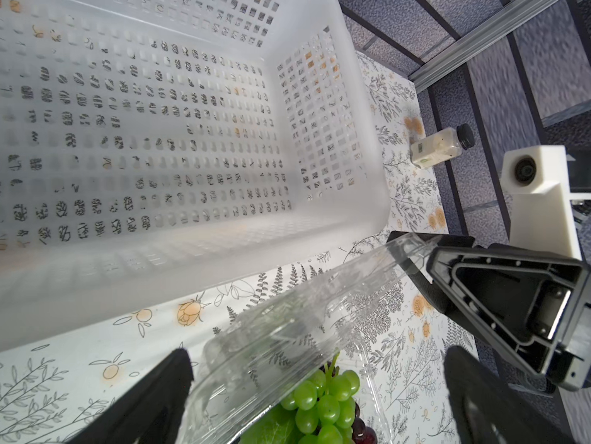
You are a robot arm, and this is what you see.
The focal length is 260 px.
Q: So is the green leaf seen at (x=273, y=427) left of the fingers, or right of them?
A: left
Q: Along the gripper's axis, how far is the green leaf seen at (x=273, y=427) ahead of the jaws in centimeters? Roughly is fine. Leave out the unit.
A: 5
Q: Where does the white perforated basket seen at (x=160, y=151) sit relative to the end effector, in its frame, along all three axes in centimeters? Roughly is fine.
A: left: 13, up: 3, forward: 16
Q: On the wrist camera, does the arm need to shift up or down to be pointed dead at the green leaf seen at (x=273, y=427)?
A: down
